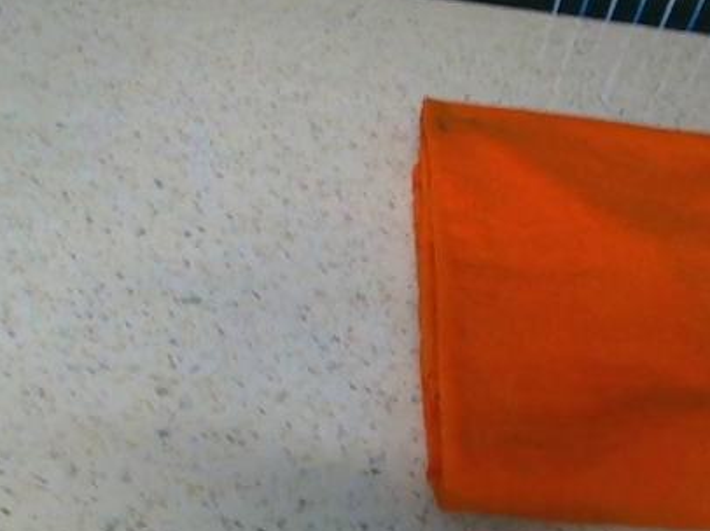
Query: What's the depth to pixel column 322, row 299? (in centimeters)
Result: 28.1
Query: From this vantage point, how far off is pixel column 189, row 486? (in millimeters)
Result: 222
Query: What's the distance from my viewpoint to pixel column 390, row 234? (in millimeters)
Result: 310
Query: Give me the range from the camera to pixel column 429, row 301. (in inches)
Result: 10.6
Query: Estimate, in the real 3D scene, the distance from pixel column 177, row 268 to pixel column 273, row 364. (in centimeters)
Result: 6.5
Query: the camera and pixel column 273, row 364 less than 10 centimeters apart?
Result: No.
